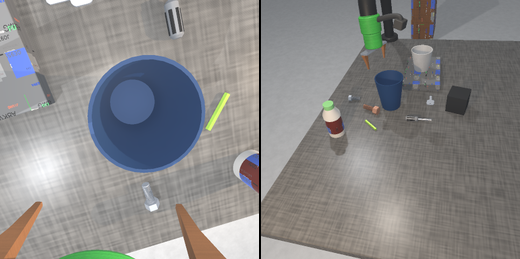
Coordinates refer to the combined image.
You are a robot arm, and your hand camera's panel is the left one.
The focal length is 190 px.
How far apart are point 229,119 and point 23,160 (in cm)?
29.1

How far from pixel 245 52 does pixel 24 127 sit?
11.97 inches

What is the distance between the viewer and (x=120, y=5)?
22.2 cm

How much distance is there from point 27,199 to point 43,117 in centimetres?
12.2

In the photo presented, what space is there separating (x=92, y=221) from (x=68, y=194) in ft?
0.19

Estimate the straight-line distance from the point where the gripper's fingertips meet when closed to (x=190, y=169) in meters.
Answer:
0.18

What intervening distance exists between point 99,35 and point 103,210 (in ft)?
0.79

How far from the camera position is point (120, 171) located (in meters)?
0.28

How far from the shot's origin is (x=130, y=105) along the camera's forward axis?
248 millimetres

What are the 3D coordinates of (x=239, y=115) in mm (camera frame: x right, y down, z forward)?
(158, -20, 271)

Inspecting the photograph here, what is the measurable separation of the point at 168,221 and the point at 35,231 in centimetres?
20.1

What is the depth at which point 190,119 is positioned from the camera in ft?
0.55

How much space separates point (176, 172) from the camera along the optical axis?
0.933 feet

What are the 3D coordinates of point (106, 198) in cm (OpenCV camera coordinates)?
(-3.5, 10.3, 28.4)

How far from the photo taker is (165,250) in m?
1.27

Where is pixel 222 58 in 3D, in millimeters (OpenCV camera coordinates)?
(123, -93, 249)

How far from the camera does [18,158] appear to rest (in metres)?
0.26

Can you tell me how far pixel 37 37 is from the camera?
0.730 ft

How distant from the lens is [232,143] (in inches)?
11.08
